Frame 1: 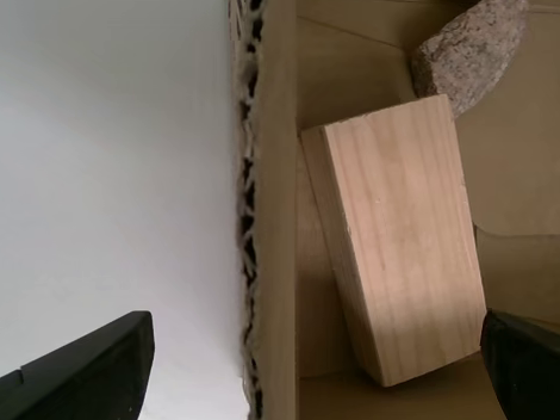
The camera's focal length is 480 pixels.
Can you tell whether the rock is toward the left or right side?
right
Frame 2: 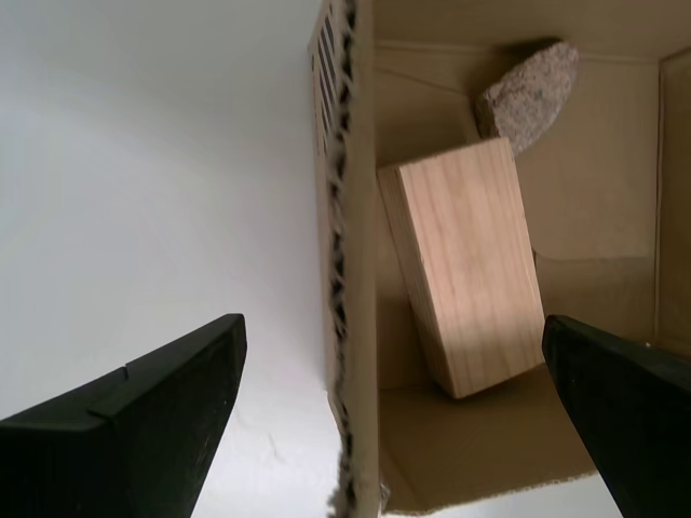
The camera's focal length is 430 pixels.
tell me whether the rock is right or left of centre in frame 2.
right
